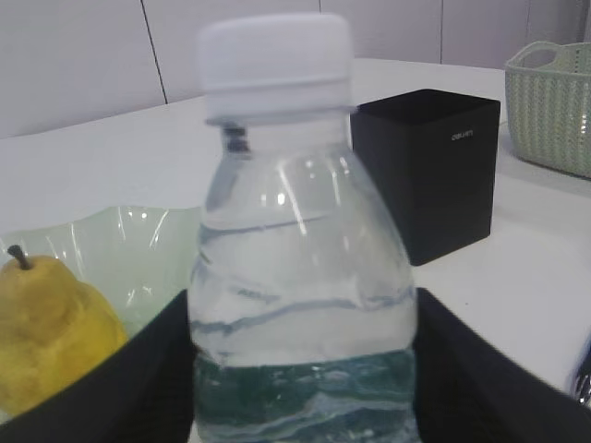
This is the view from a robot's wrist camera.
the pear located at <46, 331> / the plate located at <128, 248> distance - 11.2 cm
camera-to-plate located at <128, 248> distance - 31.9 cm
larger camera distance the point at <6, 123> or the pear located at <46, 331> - The point at <6, 123>
